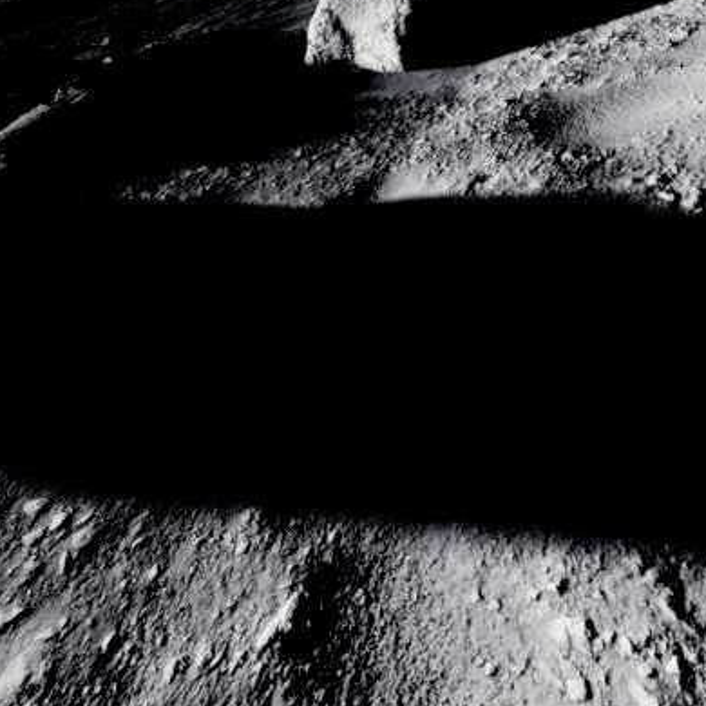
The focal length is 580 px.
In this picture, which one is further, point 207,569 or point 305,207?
point 305,207

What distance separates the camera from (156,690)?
1407mm

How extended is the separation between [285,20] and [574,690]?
934 centimetres

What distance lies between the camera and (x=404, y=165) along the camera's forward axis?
3361 millimetres

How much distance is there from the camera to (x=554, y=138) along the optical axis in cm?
284

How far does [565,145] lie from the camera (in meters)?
2.73

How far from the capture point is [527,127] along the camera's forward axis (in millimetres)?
3103

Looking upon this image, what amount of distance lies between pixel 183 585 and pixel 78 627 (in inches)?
11.9

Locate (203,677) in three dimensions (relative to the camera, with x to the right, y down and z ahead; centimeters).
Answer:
(-34, 70, 139)

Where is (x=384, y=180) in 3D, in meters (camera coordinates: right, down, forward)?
(0.18, -1.03, 3.29)

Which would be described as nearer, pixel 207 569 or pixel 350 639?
pixel 350 639

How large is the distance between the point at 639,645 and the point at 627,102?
2616 mm

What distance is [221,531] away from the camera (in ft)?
5.49

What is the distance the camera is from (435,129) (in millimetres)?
3708

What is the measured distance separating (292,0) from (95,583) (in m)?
10.6

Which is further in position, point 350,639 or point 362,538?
point 362,538

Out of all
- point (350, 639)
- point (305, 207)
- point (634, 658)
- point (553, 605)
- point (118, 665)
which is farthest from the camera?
point (305, 207)

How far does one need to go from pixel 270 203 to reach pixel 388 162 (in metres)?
0.79

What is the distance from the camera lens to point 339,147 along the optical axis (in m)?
3.90

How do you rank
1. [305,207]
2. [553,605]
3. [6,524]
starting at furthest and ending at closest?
[305,207] > [6,524] > [553,605]

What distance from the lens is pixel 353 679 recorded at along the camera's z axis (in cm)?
129

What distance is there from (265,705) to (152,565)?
0.53 meters

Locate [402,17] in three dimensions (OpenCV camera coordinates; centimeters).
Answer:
(44, -297, 474)
